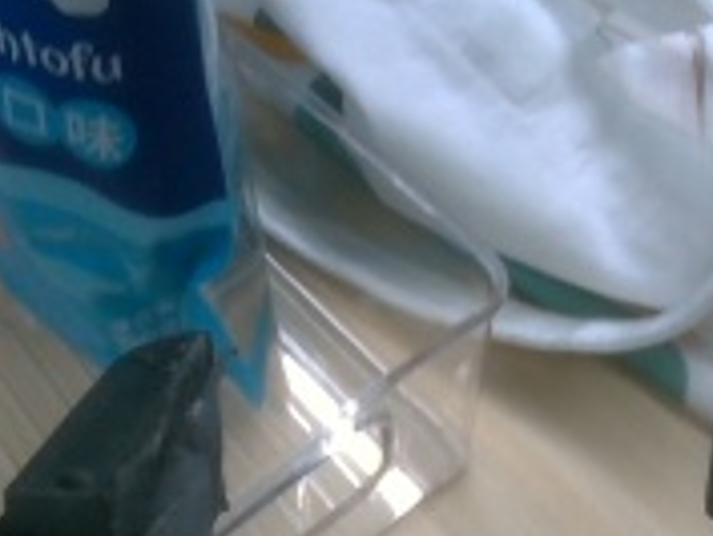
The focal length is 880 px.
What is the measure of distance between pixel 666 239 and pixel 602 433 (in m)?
0.057

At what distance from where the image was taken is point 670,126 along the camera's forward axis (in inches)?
9.40

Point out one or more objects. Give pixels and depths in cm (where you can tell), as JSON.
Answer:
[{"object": "white cloth bag", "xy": [582, 110], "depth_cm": 24.6}, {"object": "blue snack bag", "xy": [66, 90], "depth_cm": 16.4}, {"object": "clear plastic bin", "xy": [368, 413]}]

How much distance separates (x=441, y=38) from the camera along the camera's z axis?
9.83 inches

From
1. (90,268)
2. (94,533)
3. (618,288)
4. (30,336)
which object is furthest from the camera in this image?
(30,336)

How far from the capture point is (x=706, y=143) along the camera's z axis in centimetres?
23.2

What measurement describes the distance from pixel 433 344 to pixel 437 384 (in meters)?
0.012

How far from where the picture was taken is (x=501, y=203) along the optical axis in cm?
23.8

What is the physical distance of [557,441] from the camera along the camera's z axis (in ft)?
0.794

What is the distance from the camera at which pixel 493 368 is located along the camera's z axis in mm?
257

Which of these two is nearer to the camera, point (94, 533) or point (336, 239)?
point (94, 533)

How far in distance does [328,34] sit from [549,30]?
0.062 meters

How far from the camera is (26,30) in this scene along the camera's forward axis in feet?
0.513

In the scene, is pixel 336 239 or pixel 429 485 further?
pixel 336 239

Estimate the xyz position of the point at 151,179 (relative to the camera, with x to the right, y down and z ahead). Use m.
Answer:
(-0.041, -0.017, 0.177)

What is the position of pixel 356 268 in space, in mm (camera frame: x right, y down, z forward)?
(0, 0, 267)

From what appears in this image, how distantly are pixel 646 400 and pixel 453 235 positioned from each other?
74mm

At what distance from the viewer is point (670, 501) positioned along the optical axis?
0.230 m
